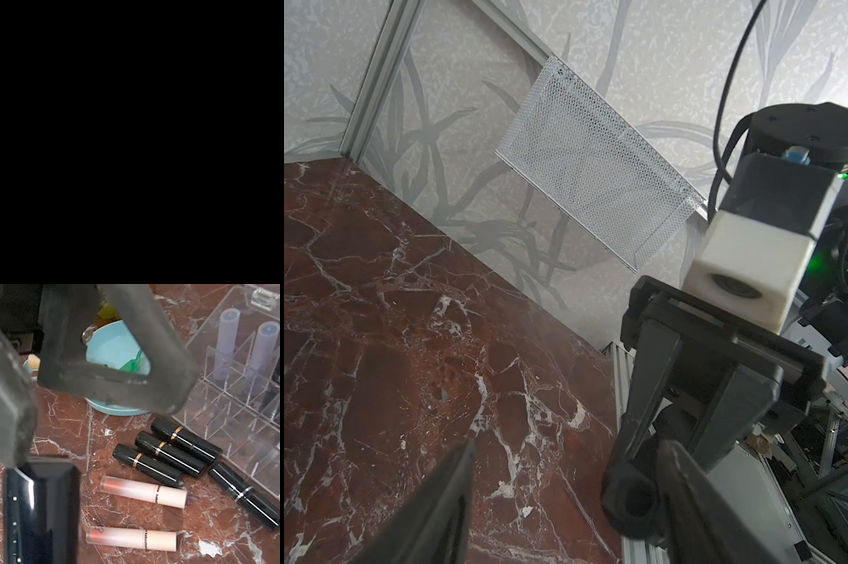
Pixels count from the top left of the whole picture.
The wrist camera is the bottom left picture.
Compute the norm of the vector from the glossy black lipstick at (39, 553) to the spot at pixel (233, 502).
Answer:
About 311 mm.
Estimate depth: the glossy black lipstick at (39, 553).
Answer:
About 66 mm.
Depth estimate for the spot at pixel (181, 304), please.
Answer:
About 510 mm.
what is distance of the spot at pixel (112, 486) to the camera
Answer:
About 356 mm.
